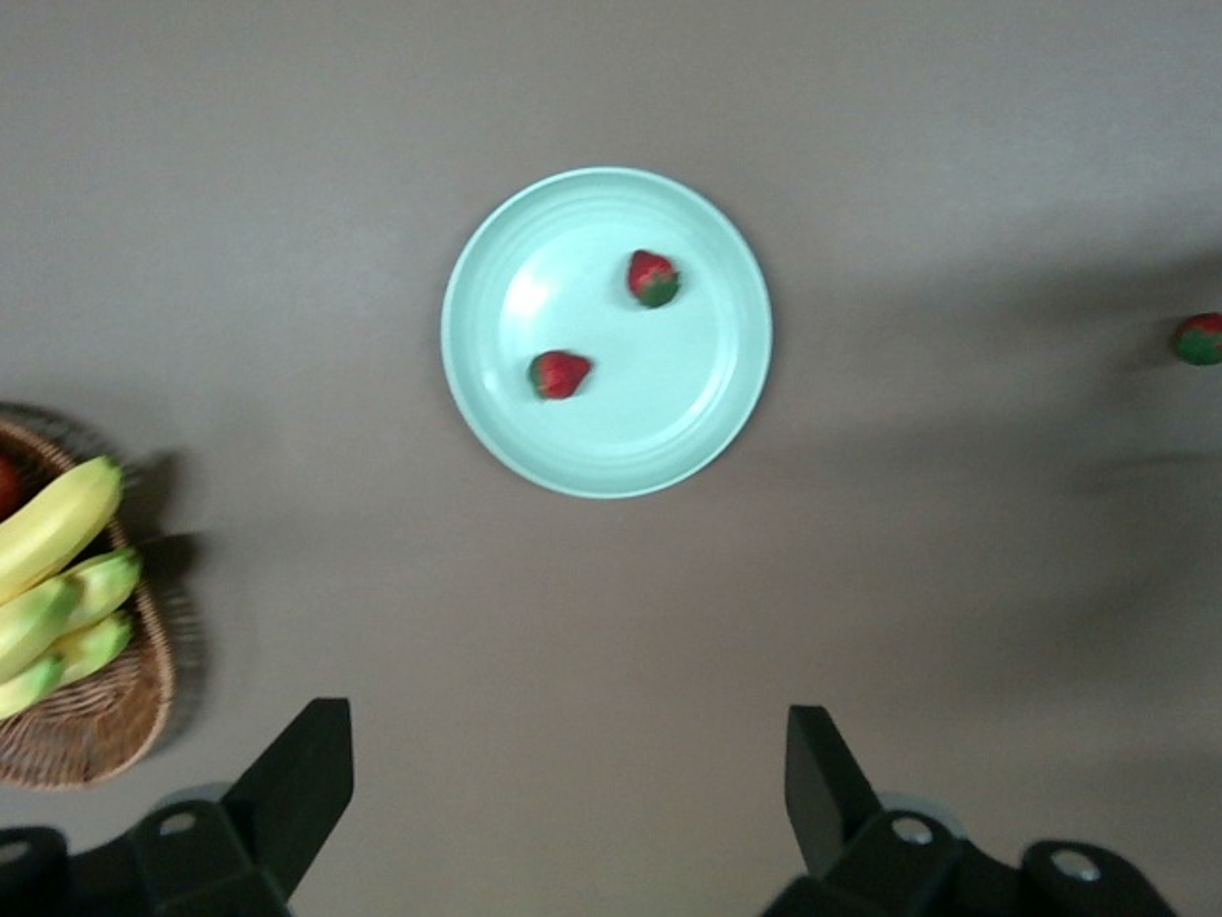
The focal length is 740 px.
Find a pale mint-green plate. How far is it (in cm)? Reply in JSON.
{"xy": [673, 390], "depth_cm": 47.3}
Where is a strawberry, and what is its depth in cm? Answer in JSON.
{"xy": [652, 272], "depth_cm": 43.3}
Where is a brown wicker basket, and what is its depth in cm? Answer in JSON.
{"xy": [100, 725], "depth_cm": 53.6}
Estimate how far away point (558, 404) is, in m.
0.476
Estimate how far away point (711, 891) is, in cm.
57.7
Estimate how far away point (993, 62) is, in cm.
43.1
